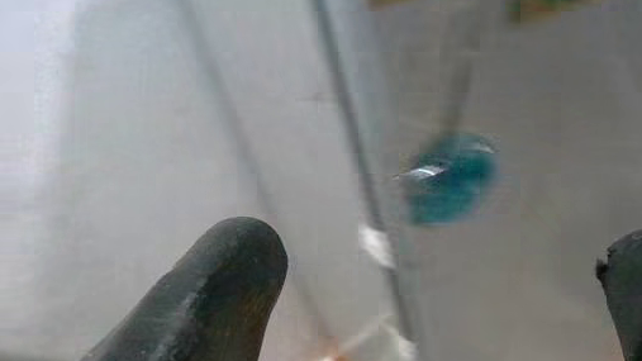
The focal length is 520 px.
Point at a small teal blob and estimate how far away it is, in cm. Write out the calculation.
Position in the image: (450, 164)
Endpoints: (409, 217), (486, 140)
Size in pixels = √((486 - 409)² + (217 - 140)²) = 109 px
Actual size ≈ 7.5 cm
Distance = focal length × actual size / size in pixels = 520 × 7.5 / 109 = 35.8 cm
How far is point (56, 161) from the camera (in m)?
0.686
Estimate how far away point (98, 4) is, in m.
0.631
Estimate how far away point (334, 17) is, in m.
0.278
